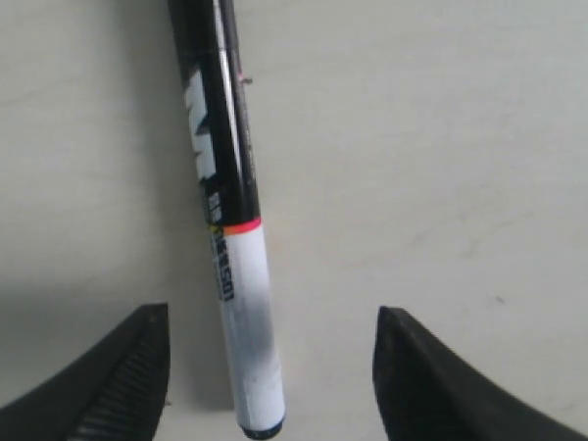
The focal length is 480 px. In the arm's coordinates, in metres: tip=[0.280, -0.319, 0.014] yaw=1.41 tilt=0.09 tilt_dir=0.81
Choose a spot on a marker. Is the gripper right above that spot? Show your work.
Marker: at (206, 31)
Where the gripper would land: (275, 309)
Gap right in the image ~ -0.015 m
Gap up in the image ~ 0.070 m
Image right, in the arm's axes = (cos(yaw), sin(yaw)) = (cos(1.41), sin(1.41)) = (0.160, 0.987)
Image up, in the arm's axes = (-sin(yaw), cos(yaw)) = (-0.987, 0.160)
Move = gap right * image right + gap up * image up = -0.015 * (0.160, 0.987) + 0.070 * (-0.987, 0.160) = (-0.071, -0.004) m
Goal = tip + move = (0.280, -0.319) + (-0.071, -0.004) = (0.209, -0.323) m
Length of the move = sqrt((-0.071)**2 + (-0.004)**2) = 0.071 m
Lined up (within 0.02 m)? 0.071 >= 0.02, so no
